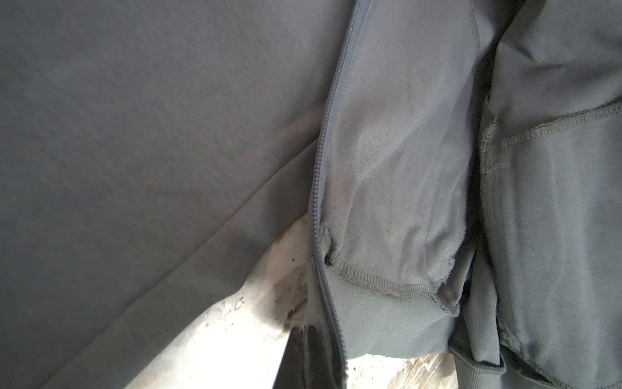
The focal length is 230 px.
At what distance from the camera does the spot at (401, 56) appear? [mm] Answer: 143 mm.
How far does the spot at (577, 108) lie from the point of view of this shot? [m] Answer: 0.176 m, roughly.
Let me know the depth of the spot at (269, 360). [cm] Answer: It's 12.2 cm away.
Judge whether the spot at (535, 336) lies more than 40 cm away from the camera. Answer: no
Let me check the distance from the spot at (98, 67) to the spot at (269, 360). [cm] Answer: Approximately 14.1 cm.
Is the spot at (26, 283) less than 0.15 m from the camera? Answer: yes
